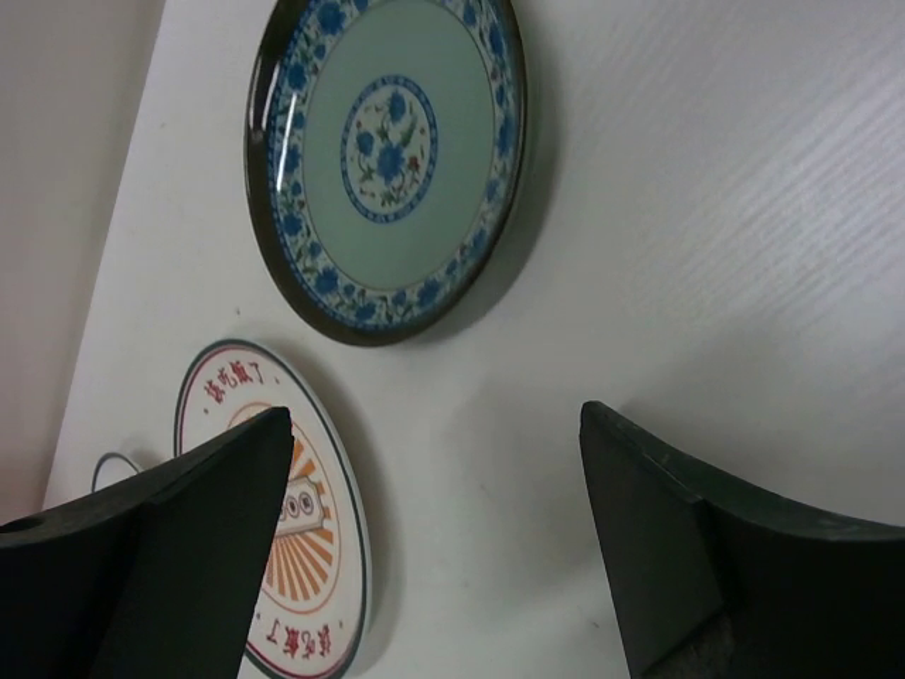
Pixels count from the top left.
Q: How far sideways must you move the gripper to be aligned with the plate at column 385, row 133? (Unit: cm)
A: 2.1 cm left or so.
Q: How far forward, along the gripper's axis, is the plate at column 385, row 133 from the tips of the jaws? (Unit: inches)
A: Looks like 4.6 in.
